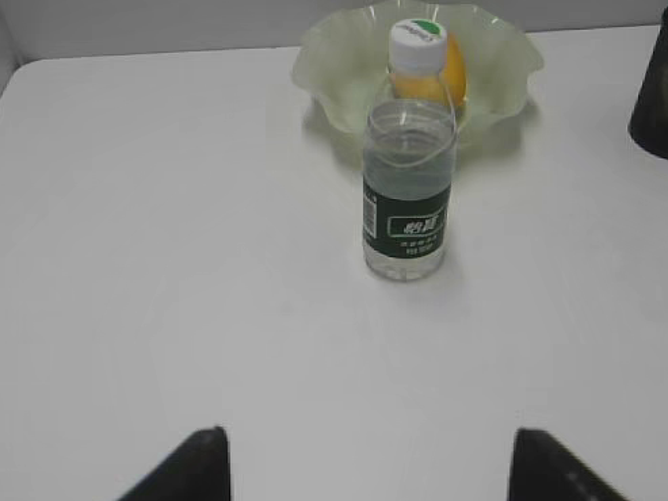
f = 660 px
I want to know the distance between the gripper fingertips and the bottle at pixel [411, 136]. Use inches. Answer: 11.8 inches
